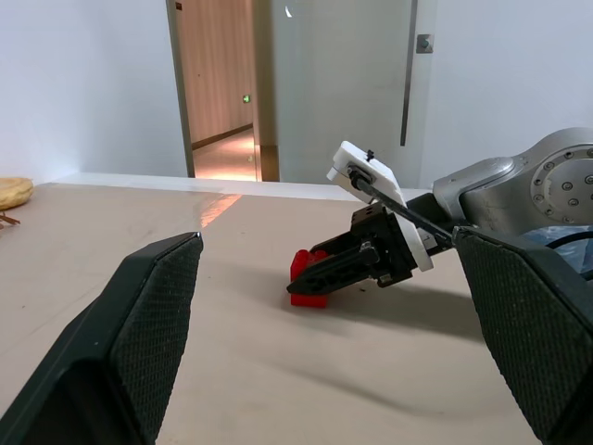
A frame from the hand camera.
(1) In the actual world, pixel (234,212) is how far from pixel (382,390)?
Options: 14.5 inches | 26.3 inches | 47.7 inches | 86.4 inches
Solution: 14.5 inches
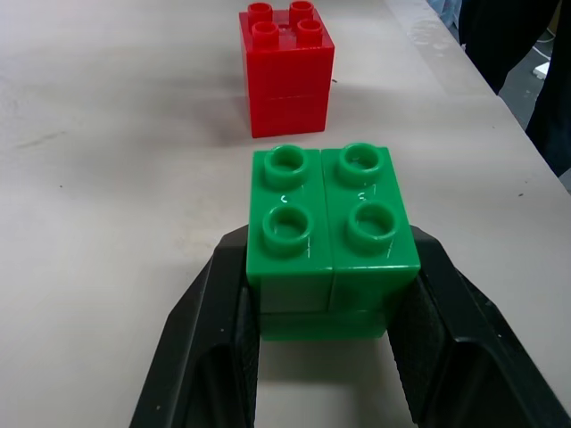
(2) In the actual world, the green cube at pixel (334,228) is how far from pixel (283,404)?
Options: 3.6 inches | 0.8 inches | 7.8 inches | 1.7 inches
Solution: 1.7 inches
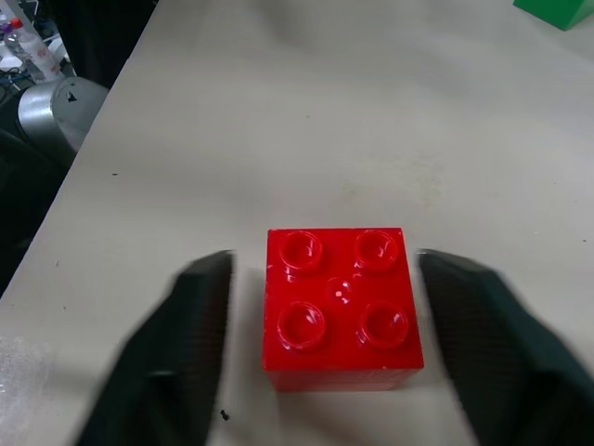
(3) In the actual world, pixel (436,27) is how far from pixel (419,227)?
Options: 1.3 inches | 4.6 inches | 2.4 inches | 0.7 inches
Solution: 4.6 inches
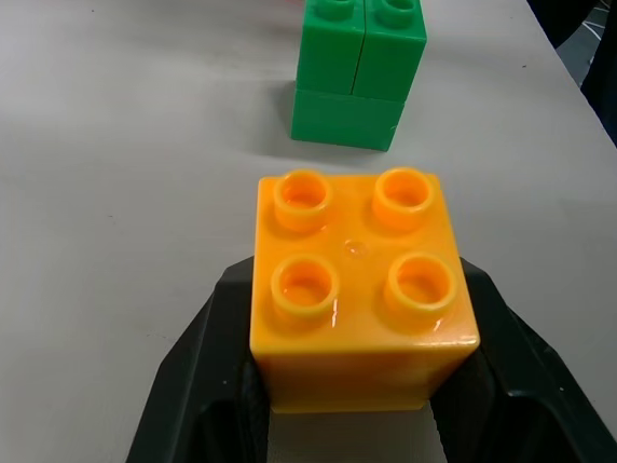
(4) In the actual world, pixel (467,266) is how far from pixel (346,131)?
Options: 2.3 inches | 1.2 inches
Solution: 2.3 inches
